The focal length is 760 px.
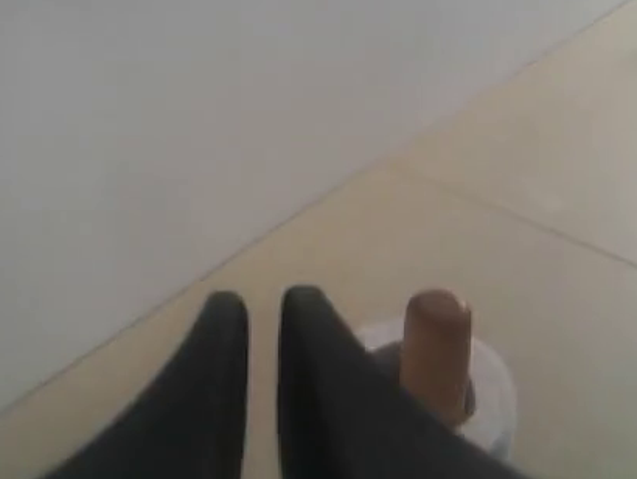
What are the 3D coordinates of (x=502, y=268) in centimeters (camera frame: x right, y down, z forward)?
(18.3, 2.8, 78.7)

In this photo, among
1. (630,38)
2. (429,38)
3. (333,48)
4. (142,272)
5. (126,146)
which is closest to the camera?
(126,146)

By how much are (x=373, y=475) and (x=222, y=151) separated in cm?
66.2

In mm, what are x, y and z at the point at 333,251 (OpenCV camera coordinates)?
(15, 12, 821)

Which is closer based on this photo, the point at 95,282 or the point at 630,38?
the point at 95,282

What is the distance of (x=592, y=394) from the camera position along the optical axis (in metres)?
0.657

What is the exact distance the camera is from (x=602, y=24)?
4.186ft

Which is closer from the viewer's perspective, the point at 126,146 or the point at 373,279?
the point at 126,146

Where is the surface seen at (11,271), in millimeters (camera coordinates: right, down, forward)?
(-239, 25, 586)

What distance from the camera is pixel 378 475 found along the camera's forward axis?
6.9 centimetres

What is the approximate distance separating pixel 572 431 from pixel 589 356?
0.284 feet

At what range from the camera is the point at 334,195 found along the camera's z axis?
903mm

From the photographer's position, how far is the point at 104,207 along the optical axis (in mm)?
631

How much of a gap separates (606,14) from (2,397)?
1.108 m

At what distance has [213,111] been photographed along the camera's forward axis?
68.2cm

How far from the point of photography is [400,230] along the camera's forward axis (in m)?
0.845

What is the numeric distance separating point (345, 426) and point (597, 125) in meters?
1.015

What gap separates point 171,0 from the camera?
1.927 feet

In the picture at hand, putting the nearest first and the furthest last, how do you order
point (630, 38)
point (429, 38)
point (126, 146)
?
1. point (126, 146)
2. point (429, 38)
3. point (630, 38)

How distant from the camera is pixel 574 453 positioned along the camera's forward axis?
2.008ft

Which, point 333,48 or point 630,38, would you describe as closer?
point 333,48

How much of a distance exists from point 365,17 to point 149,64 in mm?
286

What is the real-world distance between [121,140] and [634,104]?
28.98 inches
